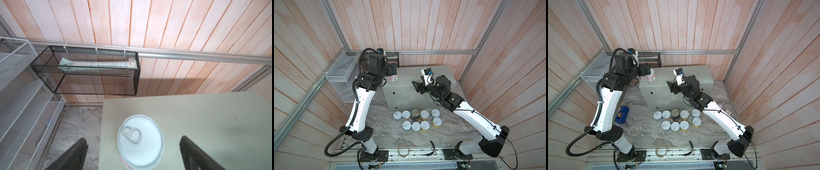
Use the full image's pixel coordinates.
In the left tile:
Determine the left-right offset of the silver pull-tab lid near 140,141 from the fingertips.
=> right by 1.3 cm
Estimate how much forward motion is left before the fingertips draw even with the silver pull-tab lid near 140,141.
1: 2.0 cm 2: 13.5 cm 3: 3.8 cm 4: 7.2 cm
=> 3
